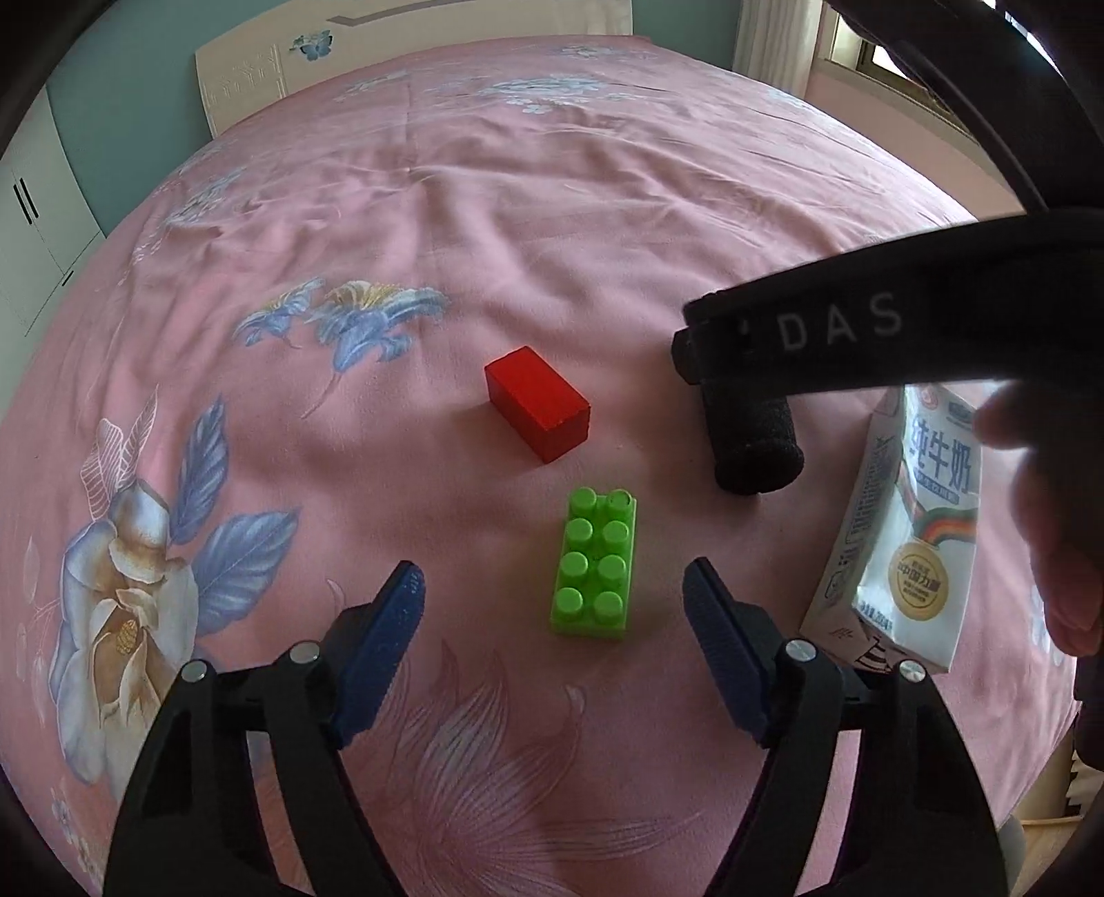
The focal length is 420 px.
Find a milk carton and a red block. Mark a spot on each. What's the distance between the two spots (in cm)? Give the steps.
Milk carton: pixel (904, 544), depth ≈ 9.9 cm
Red block: pixel (539, 404), depth ≈ 14.7 cm
Difference across the image ≈ 12.6 cm
Depth difference = 14.7 − 9.9 = 4.8 cm
Straight-line distance = √(difference across the image² + depth difference²) = √(12.6² + 4.8²) = 13.5 cm
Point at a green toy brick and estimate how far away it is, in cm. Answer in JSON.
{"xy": [593, 565], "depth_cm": 12.0}
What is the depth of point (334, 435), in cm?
16.0
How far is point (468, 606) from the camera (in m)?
0.128
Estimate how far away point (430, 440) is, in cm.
15.9
